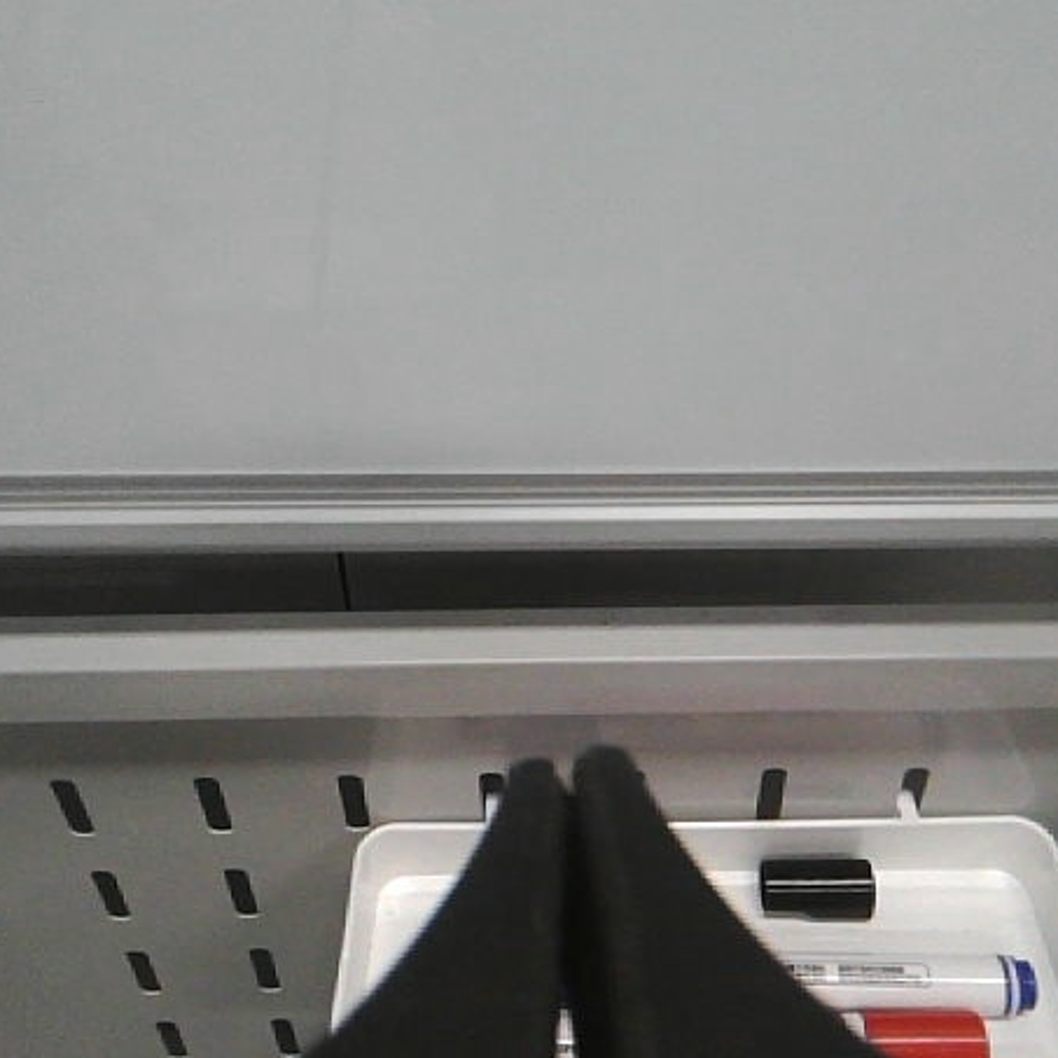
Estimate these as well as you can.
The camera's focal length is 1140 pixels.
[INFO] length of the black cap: 3.2 centimeters
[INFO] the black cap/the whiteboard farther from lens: the black cap
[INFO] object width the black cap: 1.7 centimeters
